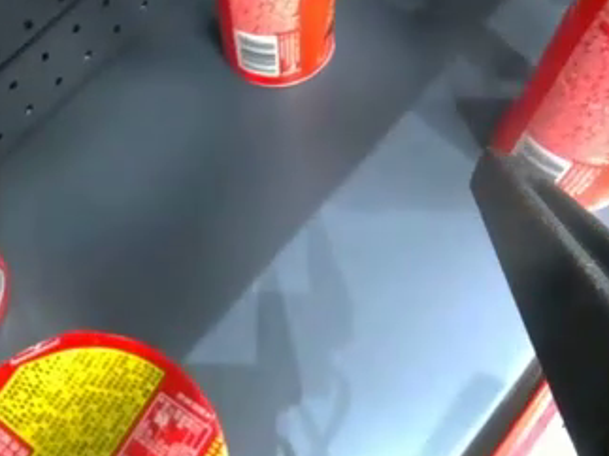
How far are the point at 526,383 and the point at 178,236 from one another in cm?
18.1

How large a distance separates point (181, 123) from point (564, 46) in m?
0.196

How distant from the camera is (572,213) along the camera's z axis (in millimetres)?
111

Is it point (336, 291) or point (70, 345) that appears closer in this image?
point (70, 345)

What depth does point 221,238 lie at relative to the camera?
1.073 ft

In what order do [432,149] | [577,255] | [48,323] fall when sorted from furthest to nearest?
[432,149] → [48,323] → [577,255]

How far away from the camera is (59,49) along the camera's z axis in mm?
330

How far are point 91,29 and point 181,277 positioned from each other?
15.8cm

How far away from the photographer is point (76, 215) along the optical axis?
1.078 ft

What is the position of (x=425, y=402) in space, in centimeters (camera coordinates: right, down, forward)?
(5.3, 7.9, 30.0)

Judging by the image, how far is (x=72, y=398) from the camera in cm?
19.0

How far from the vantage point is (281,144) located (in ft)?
1.154

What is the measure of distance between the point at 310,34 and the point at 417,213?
0.112m

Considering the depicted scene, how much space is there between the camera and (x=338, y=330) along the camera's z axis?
1.019 feet

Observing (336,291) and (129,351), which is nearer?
(129,351)

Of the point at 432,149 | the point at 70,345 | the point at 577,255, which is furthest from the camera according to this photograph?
the point at 432,149

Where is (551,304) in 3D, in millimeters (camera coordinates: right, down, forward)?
(39, 12, 109)

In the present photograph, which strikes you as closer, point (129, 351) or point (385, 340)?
point (129, 351)

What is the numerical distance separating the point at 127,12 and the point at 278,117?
0.377 ft

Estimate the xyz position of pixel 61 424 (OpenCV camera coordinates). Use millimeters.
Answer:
(-77, 63, 187)

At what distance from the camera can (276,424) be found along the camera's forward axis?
11.46 inches

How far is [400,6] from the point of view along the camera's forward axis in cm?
40.0

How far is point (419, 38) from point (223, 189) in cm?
15.6
